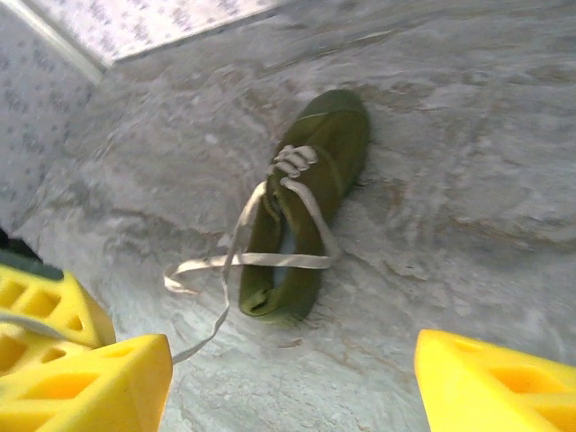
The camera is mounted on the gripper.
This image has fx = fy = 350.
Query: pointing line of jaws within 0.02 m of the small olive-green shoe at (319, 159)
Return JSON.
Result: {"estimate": false}
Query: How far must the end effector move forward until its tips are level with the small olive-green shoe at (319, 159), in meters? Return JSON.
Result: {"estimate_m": 0.258}
